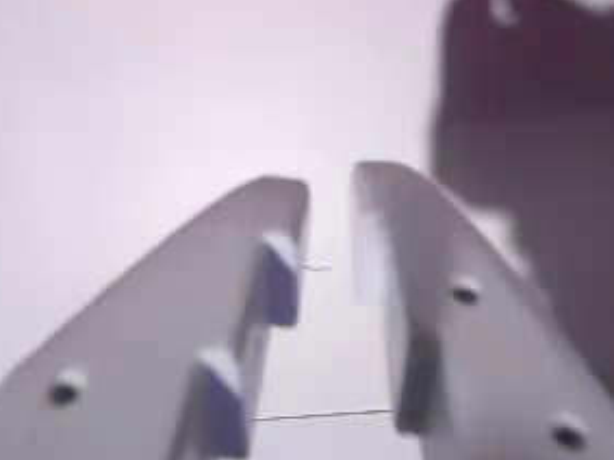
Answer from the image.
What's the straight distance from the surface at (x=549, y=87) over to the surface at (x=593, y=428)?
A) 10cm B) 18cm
B)
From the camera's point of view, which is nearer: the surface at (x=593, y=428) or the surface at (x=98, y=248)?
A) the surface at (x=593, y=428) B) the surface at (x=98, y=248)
A)
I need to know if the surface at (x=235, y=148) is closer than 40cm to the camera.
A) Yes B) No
A)
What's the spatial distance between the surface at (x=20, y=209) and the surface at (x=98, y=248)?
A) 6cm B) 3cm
B)
